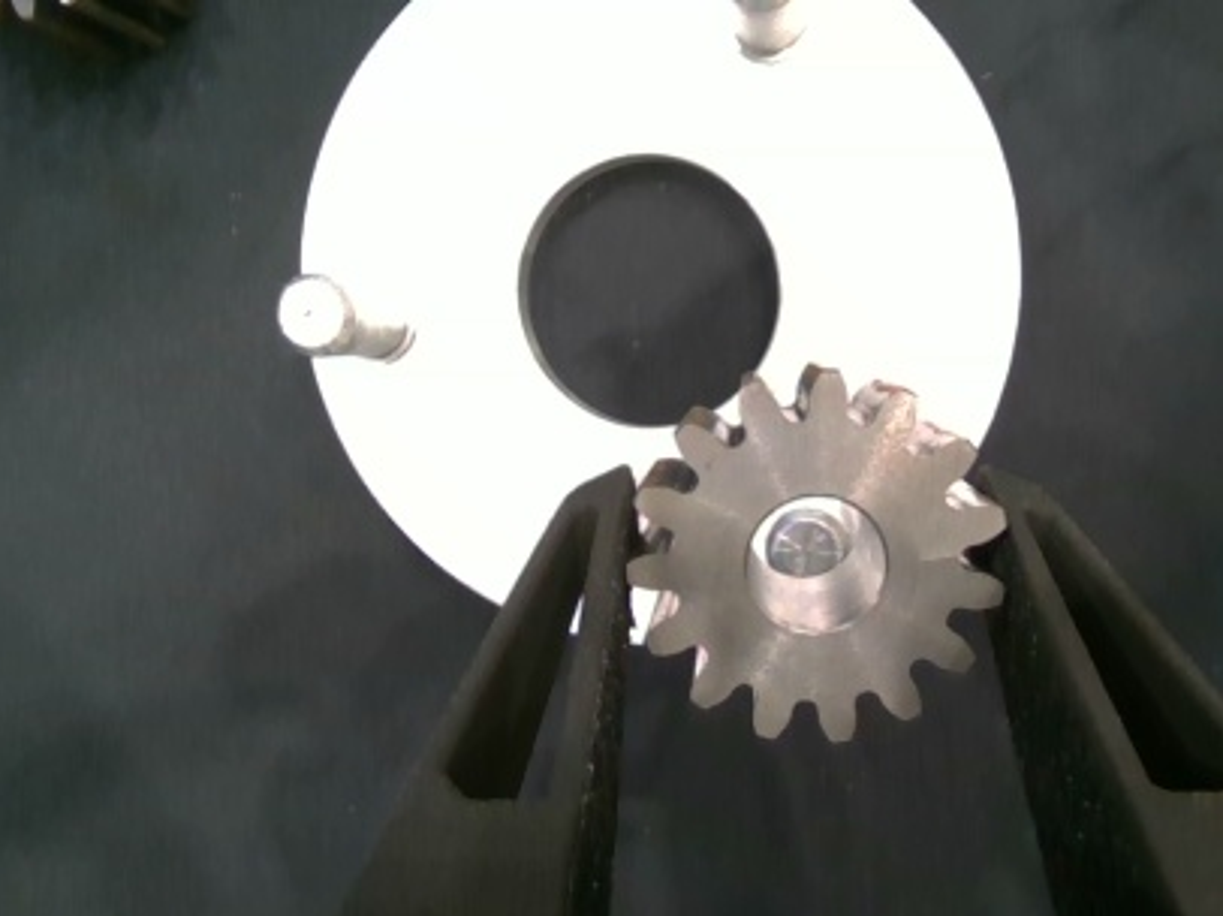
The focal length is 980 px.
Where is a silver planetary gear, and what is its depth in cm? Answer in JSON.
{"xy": [814, 516], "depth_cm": 11.2}
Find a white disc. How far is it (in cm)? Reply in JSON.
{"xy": [513, 91], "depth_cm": 18.1}
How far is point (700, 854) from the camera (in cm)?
21.2
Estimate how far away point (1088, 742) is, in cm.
8.4
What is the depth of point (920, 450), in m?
0.106
